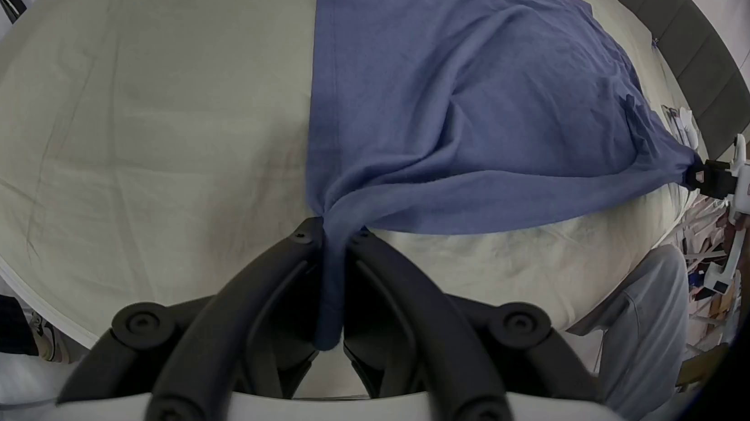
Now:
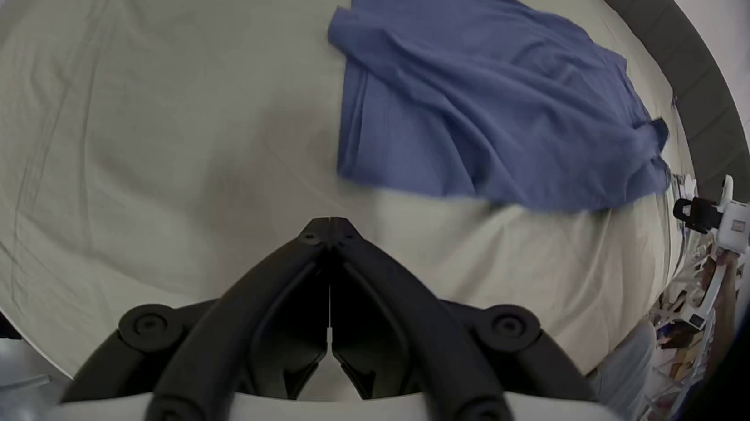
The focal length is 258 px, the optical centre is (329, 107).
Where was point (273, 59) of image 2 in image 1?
[260, 32]
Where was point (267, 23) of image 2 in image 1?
[253, 7]
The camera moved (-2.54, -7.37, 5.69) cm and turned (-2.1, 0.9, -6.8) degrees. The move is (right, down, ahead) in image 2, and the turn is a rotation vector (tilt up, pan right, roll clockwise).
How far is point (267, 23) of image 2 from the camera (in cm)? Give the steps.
In image 1: (253, 7)
Lens distortion: too large to triangulate
Estimated depth ~ 28.7 cm
